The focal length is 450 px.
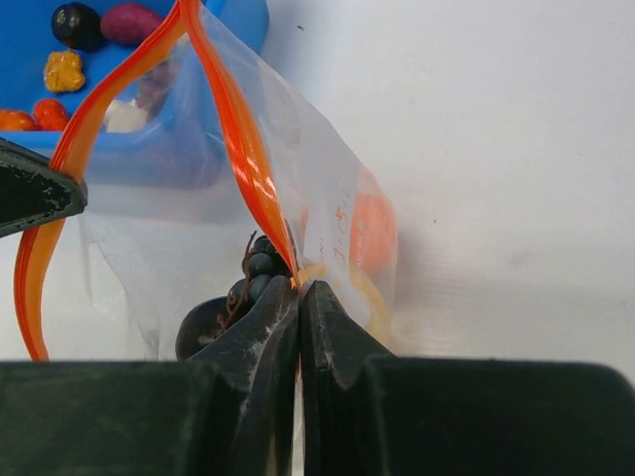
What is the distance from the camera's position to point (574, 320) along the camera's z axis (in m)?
0.318

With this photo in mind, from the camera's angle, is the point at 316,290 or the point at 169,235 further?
the point at 169,235

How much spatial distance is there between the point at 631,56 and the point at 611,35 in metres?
0.029

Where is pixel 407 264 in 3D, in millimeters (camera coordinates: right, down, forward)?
(74, 22, 369)

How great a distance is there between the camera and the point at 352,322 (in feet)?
0.344

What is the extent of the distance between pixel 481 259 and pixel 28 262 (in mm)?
305

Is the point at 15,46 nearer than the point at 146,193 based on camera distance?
No

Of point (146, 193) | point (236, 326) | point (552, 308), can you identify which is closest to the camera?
point (236, 326)

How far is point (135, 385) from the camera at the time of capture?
3.3cm

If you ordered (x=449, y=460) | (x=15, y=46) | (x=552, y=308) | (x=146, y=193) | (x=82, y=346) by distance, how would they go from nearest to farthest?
(x=449, y=460) < (x=552, y=308) < (x=82, y=346) < (x=146, y=193) < (x=15, y=46)

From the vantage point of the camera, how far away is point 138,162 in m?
0.387

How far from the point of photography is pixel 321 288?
132mm

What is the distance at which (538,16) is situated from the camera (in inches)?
17.19

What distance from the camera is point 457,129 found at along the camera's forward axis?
1.344 ft

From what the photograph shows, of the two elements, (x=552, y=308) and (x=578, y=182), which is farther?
(x=578, y=182)

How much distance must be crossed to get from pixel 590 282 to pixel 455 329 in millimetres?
102

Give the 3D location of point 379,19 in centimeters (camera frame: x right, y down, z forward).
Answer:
(6.9, -24.5, 49.5)

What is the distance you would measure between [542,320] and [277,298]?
26.8 cm

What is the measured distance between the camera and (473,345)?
32.9 cm

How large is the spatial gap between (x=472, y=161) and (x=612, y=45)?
0.168 m

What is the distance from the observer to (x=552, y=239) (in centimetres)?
34.6

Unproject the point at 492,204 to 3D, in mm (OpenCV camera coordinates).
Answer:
(145, -28, 370)

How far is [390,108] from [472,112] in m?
0.077
